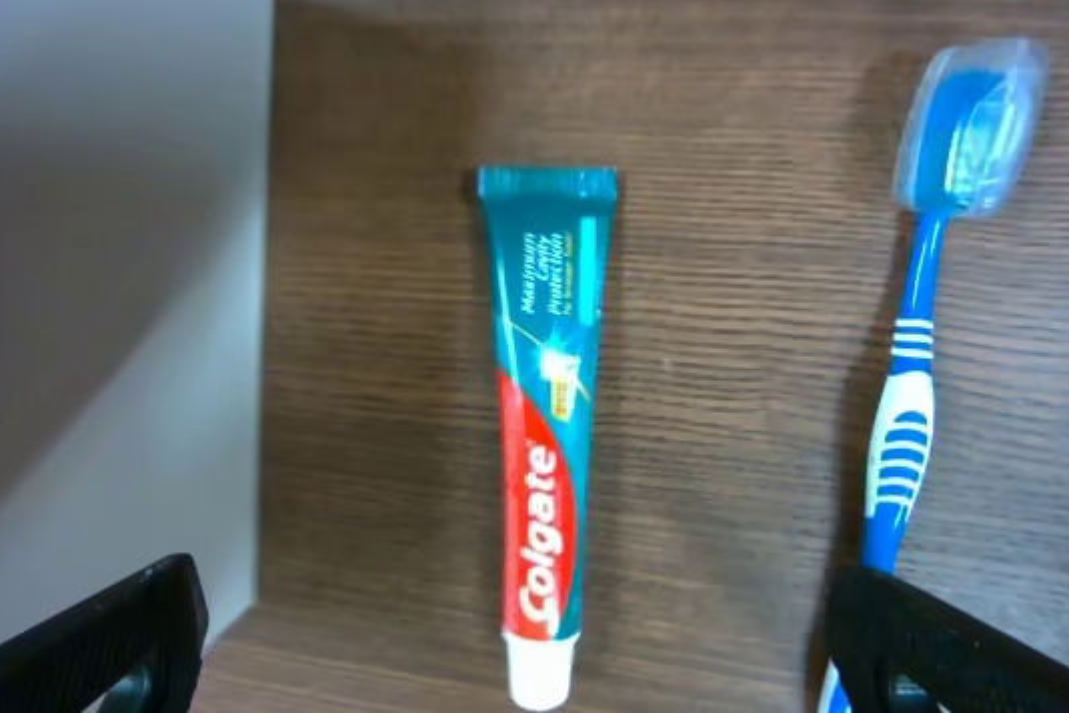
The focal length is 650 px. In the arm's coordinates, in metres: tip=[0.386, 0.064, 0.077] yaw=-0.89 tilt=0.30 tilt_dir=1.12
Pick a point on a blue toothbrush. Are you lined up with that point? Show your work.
Blue toothbrush: at (973, 111)
Where the gripper would land: (568, 446)
Offset right in the picture ≈ 0.085 m
Offset up in the picture ≈ 0.078 m
Picture right, in the arm's axes = (cos(yaw), sin(yaw)) = (cos(-0.89), sin(-0.89)) = (0.629, -0.777)
Picture up, in the arm's axes = (-sin(yaw), cos(yaw)) = (0.777, 0.629)
Move = offset right × picture right + offset up × picture up = 0.085 × (0.629, -0.777) + 0.078 × (0.777, 0.629) = (0.114, -0.017) m
New position = tip + move = (0.386, 0.064) + (0.114, -0.017) = (0.500, 0.047) m
Length of the move = √(0.114² + (-0.017)²) = 0.115 m
Lined up (within 0.02 m)? 0.115 ≥ 0.02, so no
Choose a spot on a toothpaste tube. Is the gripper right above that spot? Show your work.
Toothpaste tube: at (547, 203)
Where the gripper would land: (568, 446)
Offset right in the picture ≈ -0.006 m
Offset up in the picture ≈ 0.060 m
Picture right, in the arm's axes = (cos(yaw), sin(yaw)) = (cos(-0.89), sin(-0.89)) = (0.629, -0.777)
Picture up, in the arm's axes = (-sin(yaw), cos(yaw)) = (0.777, 0.629)
Move = offset right × picture right + offset up × picture up = -0.006 × (0.629, -0.777) + 0.060 × (0.777, 0.629) = (0.043, 0.042) m
New position = tip + move = (0.386, 0.064) + (0.043, 0.042) = (0.429, 0.106) m
Length of the move = √(0.043² + 0.042²) = 0.060 m
Lined up (within 0.02 m)? 0.060 ≥ 0.02, so no
